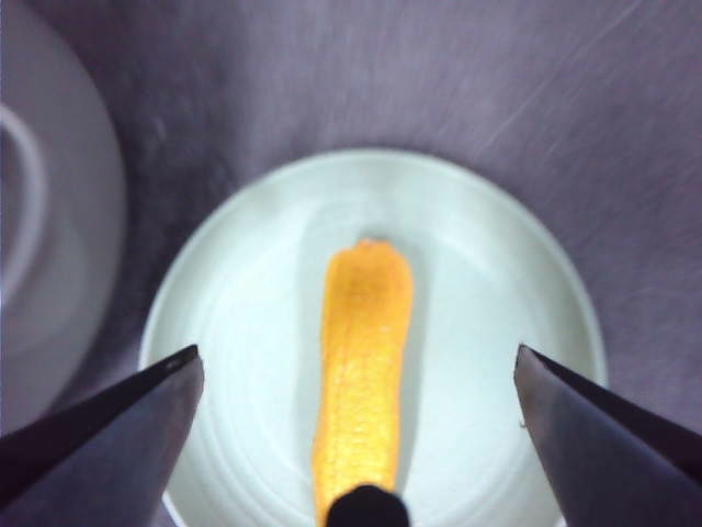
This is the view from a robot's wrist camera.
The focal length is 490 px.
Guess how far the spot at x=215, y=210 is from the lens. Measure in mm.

257 mm

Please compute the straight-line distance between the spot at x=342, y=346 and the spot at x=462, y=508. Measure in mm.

97 mm

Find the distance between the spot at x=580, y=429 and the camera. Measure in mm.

102 mm

